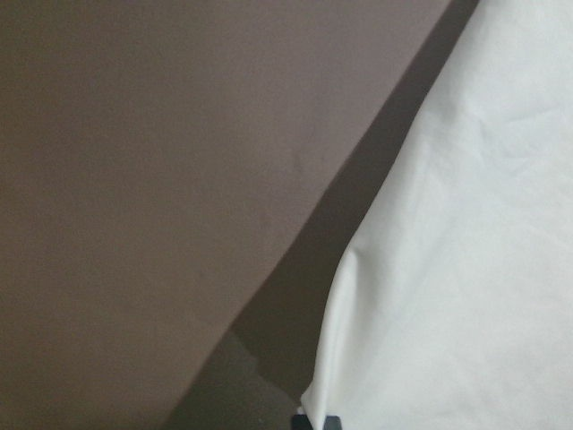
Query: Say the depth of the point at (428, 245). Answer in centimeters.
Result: Around 21.1 centimeters
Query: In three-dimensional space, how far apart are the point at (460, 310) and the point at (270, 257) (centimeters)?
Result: Around 10.0 centimeters
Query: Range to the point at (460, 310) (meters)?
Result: Around 0.209 meters
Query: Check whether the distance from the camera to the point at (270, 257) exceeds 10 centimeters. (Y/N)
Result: Y
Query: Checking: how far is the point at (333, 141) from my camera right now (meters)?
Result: Around 0.200 meters
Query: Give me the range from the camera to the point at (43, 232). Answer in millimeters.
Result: Around 182 millimeters
